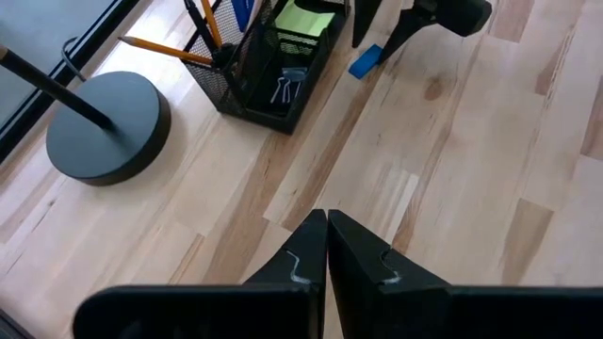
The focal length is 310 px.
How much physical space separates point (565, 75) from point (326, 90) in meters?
0.27

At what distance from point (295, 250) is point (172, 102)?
39.1cm

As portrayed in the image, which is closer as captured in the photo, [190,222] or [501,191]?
[501,191]

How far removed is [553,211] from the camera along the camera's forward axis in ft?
0.95

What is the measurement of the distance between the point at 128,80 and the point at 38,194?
184mm

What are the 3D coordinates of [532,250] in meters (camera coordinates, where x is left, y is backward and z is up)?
(-0.213, -0.280, -0.073)

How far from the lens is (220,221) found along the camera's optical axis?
1.101 feet

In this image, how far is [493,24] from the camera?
0.38 metres

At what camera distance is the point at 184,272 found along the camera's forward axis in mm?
321

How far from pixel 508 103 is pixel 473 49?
8.2 cm

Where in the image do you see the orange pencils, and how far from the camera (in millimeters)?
(158, 49), 264 millimeters

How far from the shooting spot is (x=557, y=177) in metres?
0.30

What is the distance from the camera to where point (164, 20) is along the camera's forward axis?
462 millimetres

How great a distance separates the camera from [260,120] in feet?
1.18

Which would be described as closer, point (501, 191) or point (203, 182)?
point (501, 191)

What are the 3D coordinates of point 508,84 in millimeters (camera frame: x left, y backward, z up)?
(-233, -344, 100)

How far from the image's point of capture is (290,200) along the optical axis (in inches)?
13.11

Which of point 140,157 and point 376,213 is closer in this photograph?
point 376,213
